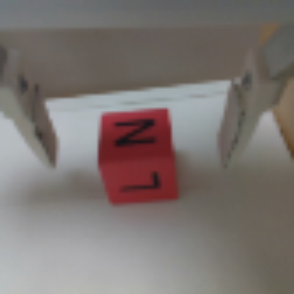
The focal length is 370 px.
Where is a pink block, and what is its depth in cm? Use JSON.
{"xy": [141, 159], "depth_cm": 15.4}
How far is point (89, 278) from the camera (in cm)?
15.7
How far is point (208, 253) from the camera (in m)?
0.161
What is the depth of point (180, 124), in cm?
20.9
